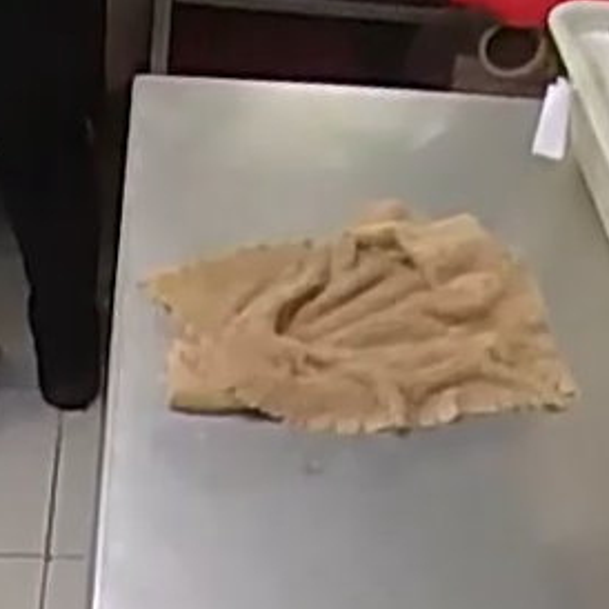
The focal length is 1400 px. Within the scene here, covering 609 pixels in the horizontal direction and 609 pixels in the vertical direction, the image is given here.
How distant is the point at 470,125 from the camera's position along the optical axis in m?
1.113

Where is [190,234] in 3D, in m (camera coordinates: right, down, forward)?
(-0.090, -0.055, 1.094)

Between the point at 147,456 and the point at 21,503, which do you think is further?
the point at 21,503

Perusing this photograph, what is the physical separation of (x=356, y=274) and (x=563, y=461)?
0.618 feet

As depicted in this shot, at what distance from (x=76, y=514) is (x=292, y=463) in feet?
3.613

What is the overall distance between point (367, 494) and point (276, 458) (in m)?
0.060

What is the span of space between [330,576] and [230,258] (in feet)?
0.876

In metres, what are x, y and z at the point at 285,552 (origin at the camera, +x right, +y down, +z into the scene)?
(-0.010, 0.128, 0.738)

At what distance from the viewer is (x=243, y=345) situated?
2.755ft

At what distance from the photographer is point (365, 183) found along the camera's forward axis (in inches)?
43.22

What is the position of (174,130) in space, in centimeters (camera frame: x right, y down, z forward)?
(-9.5, -12.8, 102.0)

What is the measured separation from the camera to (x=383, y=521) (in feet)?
2.488

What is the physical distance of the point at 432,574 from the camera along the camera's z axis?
2.417 ft

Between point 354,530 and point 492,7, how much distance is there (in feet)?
4.979

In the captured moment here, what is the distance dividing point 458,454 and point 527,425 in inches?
2.32

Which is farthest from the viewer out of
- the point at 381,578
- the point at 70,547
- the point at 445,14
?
the point at 445,14

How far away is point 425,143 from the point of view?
3.657 feet

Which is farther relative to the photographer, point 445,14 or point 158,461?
point 445,14

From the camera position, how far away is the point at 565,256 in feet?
3.620

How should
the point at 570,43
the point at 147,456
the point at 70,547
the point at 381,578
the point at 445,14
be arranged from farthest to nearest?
the point at 445,14 > the point at 70,547 > the point at 570,43 > the point at 147,456 > the point at 381,578

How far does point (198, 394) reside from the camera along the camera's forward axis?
82.3 centimetres

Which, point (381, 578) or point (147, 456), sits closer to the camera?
point (381, 578)

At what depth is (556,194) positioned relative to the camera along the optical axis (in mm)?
1090
